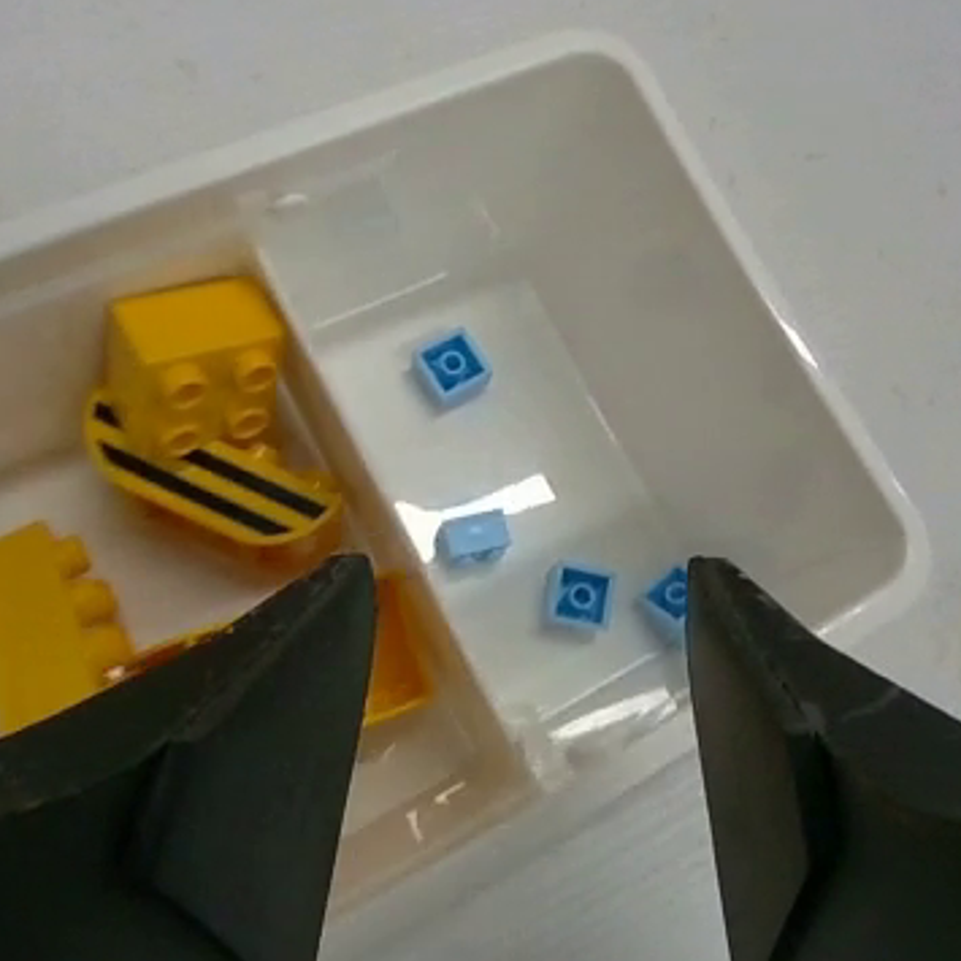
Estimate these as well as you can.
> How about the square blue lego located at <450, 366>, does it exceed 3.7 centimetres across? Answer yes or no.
no
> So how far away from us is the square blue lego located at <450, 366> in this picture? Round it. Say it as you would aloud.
twenty-nine centimetres
